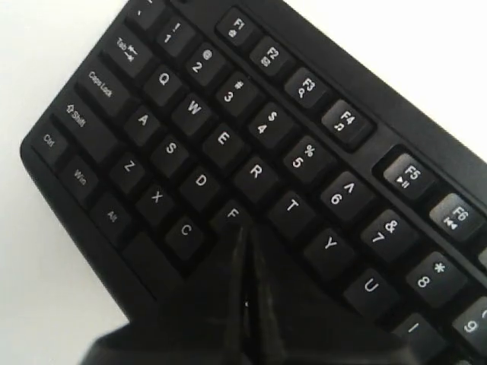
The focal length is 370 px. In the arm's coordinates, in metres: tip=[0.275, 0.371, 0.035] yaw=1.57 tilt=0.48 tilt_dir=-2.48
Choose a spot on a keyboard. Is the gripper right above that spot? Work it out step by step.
Keyboard: pixel (210, 114)
Spot straight below the gripper: (265, 257)
Error right in the picture ≈ -0.024 m
Error up in the picture ≈ 0.056 m
Picture right, in the arm's axes = (cos(yaw), sin(yaw)) = (cos(1.57), sin(1.57)) = (0.001, 1.000)
Picture up, in the arm's axes = (-sin(yaw), cos(yaw)) = (-1.000, 0.001)
Move = error right · picture right + error up · picture up = -0.024 · (0.001, 1.000) + 0.056 · (-1.000, 0.001) = (-0.056, -0.024) m
Target = tip + move = (0.275, 0.371) + (-0.056, -0.024) = (0.219, 0.347) m
Length of the move = √((-0.056)² + (-0.024)²) = 0.061 m
Lined up (within 0.02 m)? 0.061 ≥ 0.02, so no
